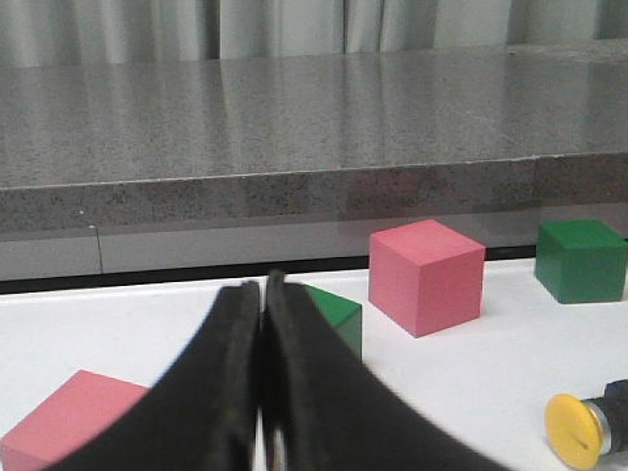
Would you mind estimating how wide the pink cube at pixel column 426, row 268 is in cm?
8.2
